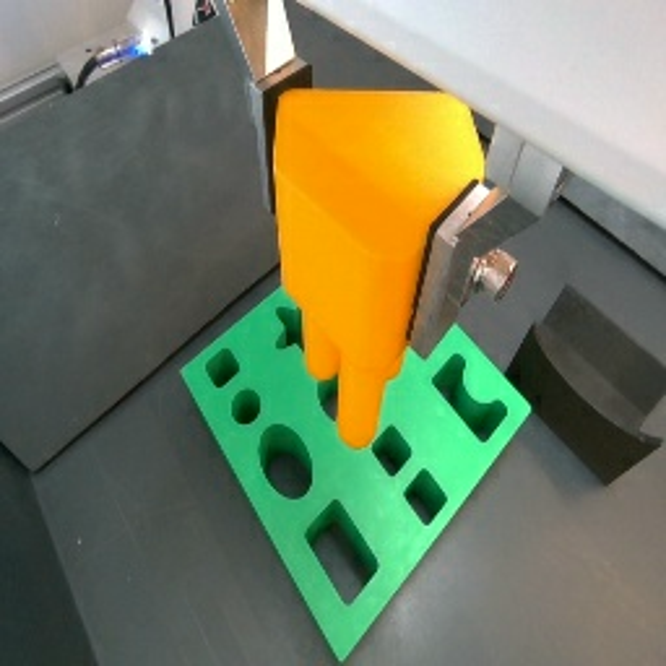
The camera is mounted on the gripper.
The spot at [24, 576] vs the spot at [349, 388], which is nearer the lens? The spot at [349, 388].
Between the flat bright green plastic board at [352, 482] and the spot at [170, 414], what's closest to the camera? The flat bright green plastic board at [352, 482].
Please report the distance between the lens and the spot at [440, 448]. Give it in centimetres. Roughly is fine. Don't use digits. Thirty-five centimetres.
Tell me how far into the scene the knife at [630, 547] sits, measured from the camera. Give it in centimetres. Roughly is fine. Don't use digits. Can't see any knife.
